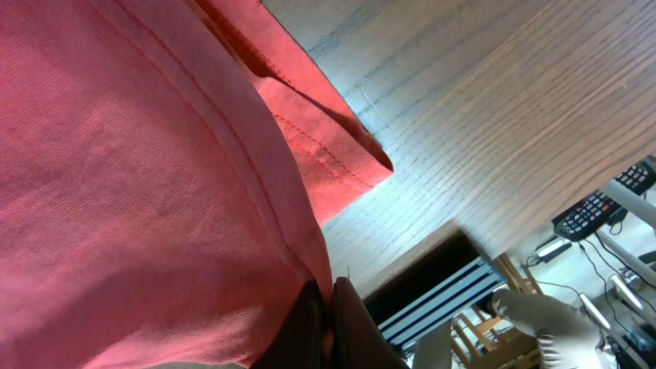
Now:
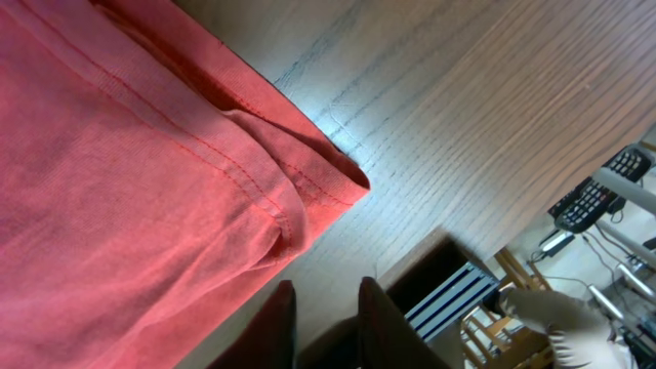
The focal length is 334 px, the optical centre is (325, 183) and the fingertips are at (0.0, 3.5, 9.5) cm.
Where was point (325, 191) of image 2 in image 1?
[349, 169]
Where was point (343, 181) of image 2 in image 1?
[368, 161]
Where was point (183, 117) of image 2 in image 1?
[213, 81]
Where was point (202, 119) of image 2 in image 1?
[232, 84]
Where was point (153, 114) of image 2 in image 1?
[182, 75]
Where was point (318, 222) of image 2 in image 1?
[337, 202]
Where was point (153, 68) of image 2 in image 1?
[188, 22]
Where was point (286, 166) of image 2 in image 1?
[311, 140]
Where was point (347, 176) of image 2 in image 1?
[373, 156]
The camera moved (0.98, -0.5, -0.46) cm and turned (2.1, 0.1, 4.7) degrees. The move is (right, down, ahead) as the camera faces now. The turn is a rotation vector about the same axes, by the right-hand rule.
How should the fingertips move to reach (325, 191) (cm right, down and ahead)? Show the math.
Match in image 1: (349, 169)
Lens distortion: small
Corrected for the turn = (349, 169) rotated by (-2.1, -0.1, -4.7) degrees = (348, 179)
Shift in x = 348 - 325 = 23 px
Pixels from centre = 348 - 325 = 23 px
Depth = (focal length * move right - pixels from centre * move ahead) / shift = (334 * 0.98 - 23 * (-0.46)) / 23 = (327.32 - (-10.58)) / 23 = 337.9 / 23 = 14.7 cm
Right of the camera = (x - centre x) * depth / focal length = (325 - 325) * 14.7 / 334 = 0.0 cm
Down from the camera = (y - centre y) * depth / focal length = (191 - 183) * 14.7 / 334 = 0.4 cm
Offset = (right, down, depth) - fingertips = (0.0, 0.4, 14.7) - (0.0, 3.5, 9.5) = (0.0, -3.1, 5.2) cm
Is that point where the fingertips would close? no
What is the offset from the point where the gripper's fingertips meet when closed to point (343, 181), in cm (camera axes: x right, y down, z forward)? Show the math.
Match in image 1: (368, 161)
Lens distortion: small
Corrected for the turn = (368, 161) rotated by (-2.1, -0.1, -4.7) degrees = (366, 170)
Shift in x = 366 - 343 = 23 px
Pixels from centre = 366 - 325 = 41 px
Depth = (focal length * move right - pixels from centre * move ahead) / shift = (334 * 0.98 - 41 * (-0.46)) / 23 = (327.32 - (-18.86)) / 23 = 346.18 / 23 = 15.1 cm
Right of the camera = (x - centre x) * depth / focal length = (343 - 325) * 15.1 / 334 = 0.8 cm
Down from the camera = (y - centre y) * depth / focal length = (181 - 183) * 15.1 / 334 = -0.1 cm
Offset = (right, down, depth) - fingertips = (0.8, -0.1, 15.1) - (0.0, 3.5, 9.5) = (0.8, -3.6, 5.6) cm
Is that point where the fingertips would close? no
